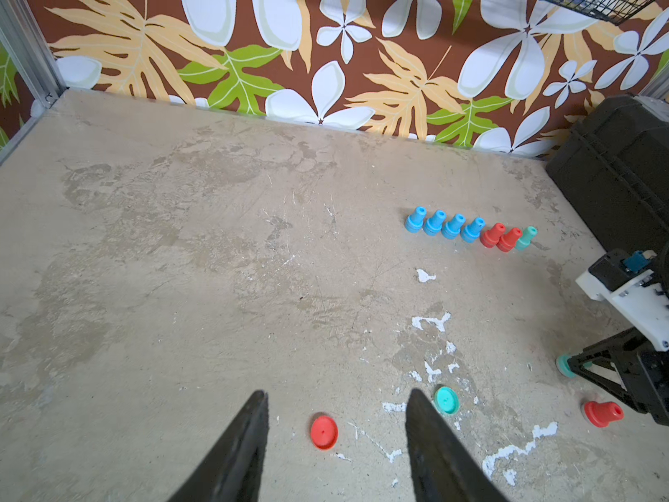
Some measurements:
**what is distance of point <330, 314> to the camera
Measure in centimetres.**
Roughly 34.6 cm

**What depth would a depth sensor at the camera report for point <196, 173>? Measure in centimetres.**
Roughly 42.7 cm

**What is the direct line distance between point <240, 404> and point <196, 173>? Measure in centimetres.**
Roughly 31.4 cm

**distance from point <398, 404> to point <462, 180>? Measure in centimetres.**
Roughly 43.6 cm

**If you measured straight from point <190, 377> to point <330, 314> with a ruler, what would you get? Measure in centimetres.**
Roughly 15.7 cm

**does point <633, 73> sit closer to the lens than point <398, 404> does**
No

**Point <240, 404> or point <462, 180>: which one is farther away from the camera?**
Point <462, 180>

